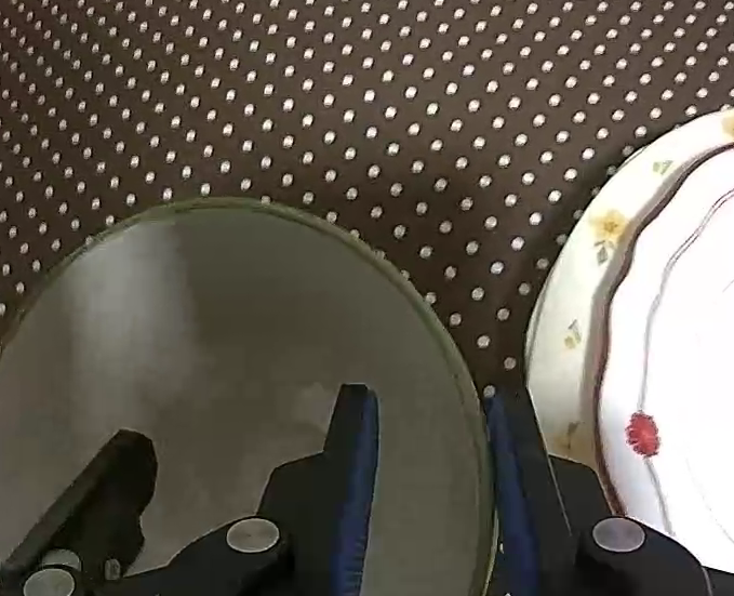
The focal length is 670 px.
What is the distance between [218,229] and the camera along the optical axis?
0.15m

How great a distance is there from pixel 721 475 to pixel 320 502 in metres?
0.14

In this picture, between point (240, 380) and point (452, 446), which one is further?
point (240, 380)

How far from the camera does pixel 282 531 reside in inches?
3.20

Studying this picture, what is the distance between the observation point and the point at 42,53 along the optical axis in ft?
0.94

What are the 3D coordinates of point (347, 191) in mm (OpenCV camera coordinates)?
(-7, -39, 242)

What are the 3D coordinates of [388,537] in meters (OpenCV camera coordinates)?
(0.004, 0.046, 0.124)

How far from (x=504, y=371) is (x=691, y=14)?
18.6cm

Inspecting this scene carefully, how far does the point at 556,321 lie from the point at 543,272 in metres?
0.05

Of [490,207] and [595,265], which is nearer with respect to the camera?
[595,265]

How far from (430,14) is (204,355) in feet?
0.60

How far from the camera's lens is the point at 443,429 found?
0.12 m

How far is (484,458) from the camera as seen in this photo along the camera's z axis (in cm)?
11.5

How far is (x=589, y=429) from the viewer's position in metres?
0.16

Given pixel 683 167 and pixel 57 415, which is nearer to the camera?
pixel 57 415

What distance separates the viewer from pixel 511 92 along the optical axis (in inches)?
9.79

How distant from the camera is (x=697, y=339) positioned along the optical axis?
0.18 m
